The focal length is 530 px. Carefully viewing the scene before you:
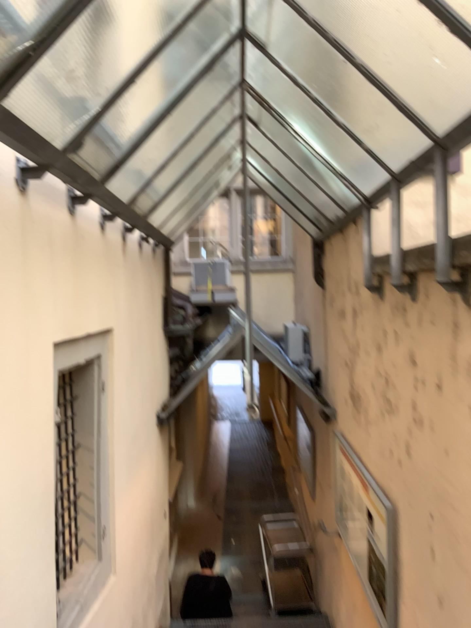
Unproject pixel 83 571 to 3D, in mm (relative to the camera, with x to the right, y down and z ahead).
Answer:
(-940, 1593, 3225)

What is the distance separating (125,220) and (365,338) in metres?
1.88

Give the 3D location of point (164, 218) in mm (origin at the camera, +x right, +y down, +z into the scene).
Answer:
(-590, -767, 4297)

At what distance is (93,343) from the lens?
11.3ft

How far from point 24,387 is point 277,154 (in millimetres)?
2719

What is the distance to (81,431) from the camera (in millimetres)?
3471

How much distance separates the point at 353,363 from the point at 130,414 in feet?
5.94

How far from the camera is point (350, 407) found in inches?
165

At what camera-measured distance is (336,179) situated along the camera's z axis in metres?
3.38

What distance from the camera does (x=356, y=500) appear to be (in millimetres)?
3969

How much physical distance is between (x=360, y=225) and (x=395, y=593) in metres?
2.29

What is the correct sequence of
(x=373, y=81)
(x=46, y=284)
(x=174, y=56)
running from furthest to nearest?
(x=46, y=284), (x=174, y=56), (x=373, y=81)

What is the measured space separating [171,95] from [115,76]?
1.82ft

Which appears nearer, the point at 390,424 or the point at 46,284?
the point at 46,284

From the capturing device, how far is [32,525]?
2.20 metres

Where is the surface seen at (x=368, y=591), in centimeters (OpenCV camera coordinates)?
(91, 192, 362)

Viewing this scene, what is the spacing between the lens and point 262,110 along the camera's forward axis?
11.1ft

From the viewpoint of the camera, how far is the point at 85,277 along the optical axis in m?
2.99

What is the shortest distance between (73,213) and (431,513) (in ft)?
7.73

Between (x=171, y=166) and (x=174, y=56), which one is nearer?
(x=174, y=56)

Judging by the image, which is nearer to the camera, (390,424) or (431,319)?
(431,319)

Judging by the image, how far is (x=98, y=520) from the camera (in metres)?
3.45

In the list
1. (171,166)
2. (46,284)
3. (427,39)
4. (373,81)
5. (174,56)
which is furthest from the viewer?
(171,166)
